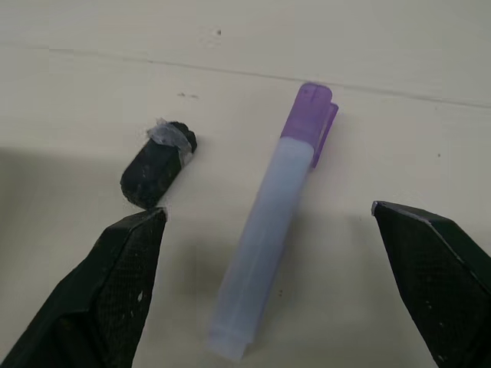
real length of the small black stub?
Lengthwise, the small black stub comes in at around 4.2 cm.
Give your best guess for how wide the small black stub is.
The estimated width of the small black stub is 1.9 cm.
